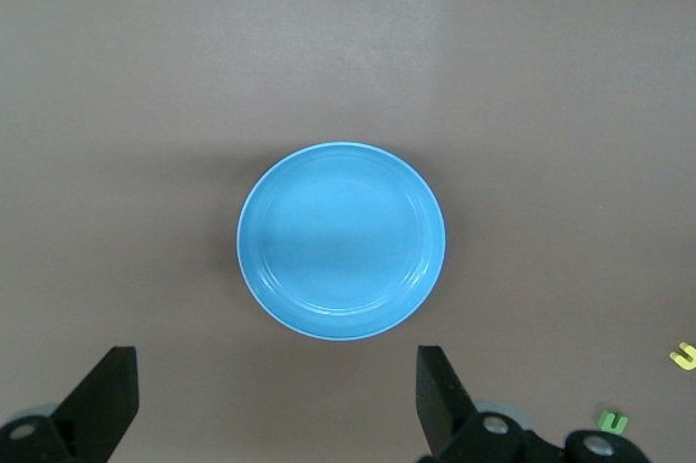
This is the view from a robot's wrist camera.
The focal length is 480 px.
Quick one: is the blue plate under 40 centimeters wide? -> yes
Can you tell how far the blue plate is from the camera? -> 46.9 centimeters
